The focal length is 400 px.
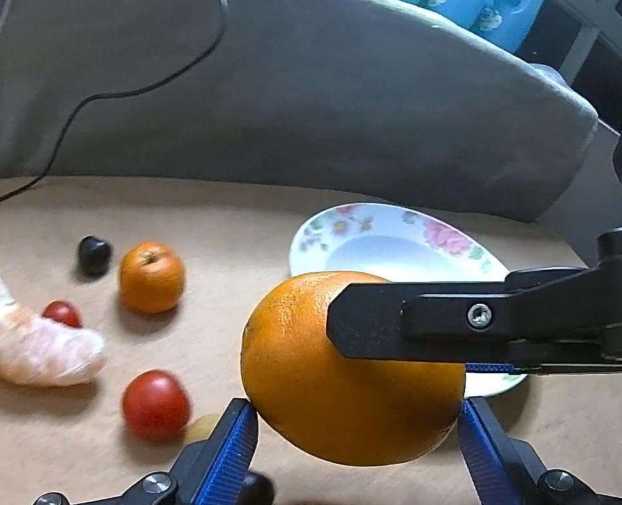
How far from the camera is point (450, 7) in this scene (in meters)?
0.499

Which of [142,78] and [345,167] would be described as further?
[345,167]

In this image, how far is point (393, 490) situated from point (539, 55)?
57.90 inches

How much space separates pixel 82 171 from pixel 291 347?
0.956ft

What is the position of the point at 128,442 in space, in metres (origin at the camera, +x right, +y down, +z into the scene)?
(-0.088, 0.084, 0.155)

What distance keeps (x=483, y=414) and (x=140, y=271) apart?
0.588ft

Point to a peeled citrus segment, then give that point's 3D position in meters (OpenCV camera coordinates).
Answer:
(28,342), at (-0.139, 0.037, 0.154)

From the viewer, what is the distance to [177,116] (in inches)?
11.64

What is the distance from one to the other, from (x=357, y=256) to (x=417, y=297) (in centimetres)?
20.9

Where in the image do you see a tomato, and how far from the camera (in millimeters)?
(154, 405), 153 millimeters

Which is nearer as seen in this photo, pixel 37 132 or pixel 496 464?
pixel 496 464

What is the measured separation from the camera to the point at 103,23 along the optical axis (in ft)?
0.746

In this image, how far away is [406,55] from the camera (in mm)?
300

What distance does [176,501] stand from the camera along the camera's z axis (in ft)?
0.221

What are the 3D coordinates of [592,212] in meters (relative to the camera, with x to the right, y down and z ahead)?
(0.427, -0.076, 0.498)

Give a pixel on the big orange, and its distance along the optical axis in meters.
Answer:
(347, 369), 0.099 meters

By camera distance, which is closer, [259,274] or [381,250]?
[259,274]

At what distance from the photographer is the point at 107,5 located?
0.219 metres

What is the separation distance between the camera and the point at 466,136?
365 millimetres

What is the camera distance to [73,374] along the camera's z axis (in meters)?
0.155
